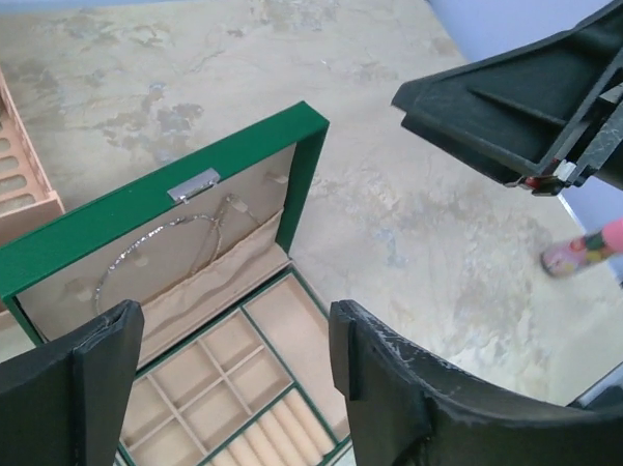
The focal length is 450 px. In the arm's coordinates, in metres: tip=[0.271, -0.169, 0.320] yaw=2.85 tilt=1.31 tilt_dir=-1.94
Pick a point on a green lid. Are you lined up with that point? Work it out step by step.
Green lid: pixel (30, 258)
Spot straight below the gripper: (165, 398)
Gap right in the image ≈ -0.086 m
Gap up in the image ≈ 0.043 m
Image right, in the arm's axes = (cos(yaw), sin(yaw)) = (cos(2.85), sin(2.85)) = (-0.958, 0.287)
Image up, in the arm's axes = (-sin(yaw), cos(yaw)) = (-0.287, -0.958)
Move = gap right * image right + gap up * image up = -0.086 * (-0.958, 0.287) + 0.043 * (-0.287, -0.958) = (0.070, -0.066) m
Target = tip + move = (0.271, -0.169) + (0.070, -0.066) = (0.341, -0.235) m
Length of the move = sqrt(0.070^2 + (-0.066)^2) = 0.096 m
Lined up (within 0.02 m)? 0.096 >= 0.02, so no
